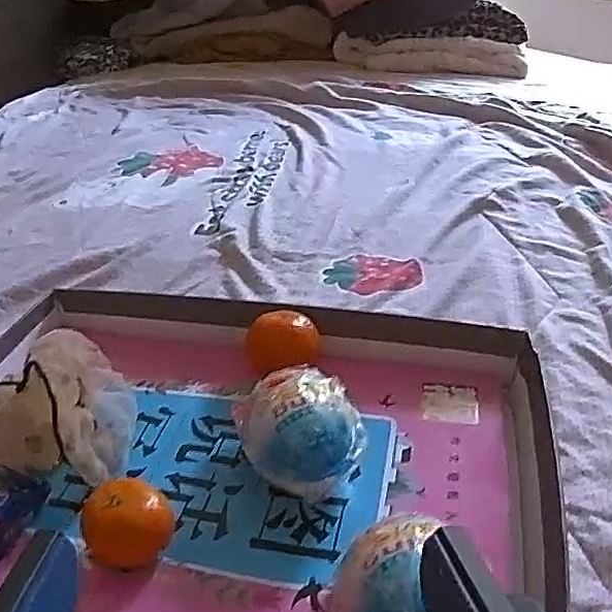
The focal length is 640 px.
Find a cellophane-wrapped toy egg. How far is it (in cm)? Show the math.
Location: (297, 423)
Endpoints: (258, 473), (344, 388)
Size in pixels = sqrt((344 - 258)^2 + (473 - 388)^2) = 121 px
Real size: about 5.1 cm
Depth = focal length * real size / size in pixels = 640 * 5.1 / 121 = 27.0 cm
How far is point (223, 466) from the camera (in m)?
0.30
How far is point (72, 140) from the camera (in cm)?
72.7
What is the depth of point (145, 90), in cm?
89.7
